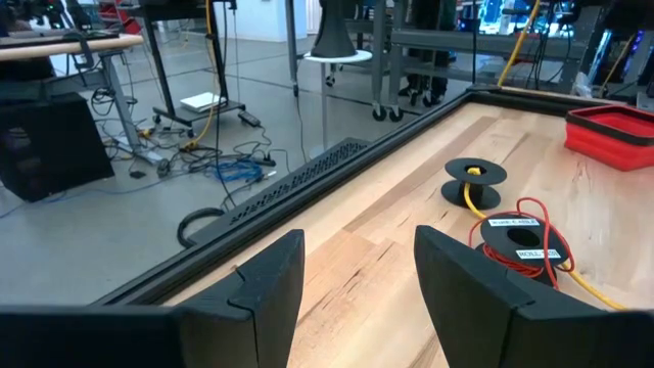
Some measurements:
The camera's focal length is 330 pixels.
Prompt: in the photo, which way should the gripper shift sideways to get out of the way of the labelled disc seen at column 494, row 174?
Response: Left.

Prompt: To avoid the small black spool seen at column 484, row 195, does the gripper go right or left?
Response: Left.

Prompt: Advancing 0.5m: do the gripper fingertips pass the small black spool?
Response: Yes.

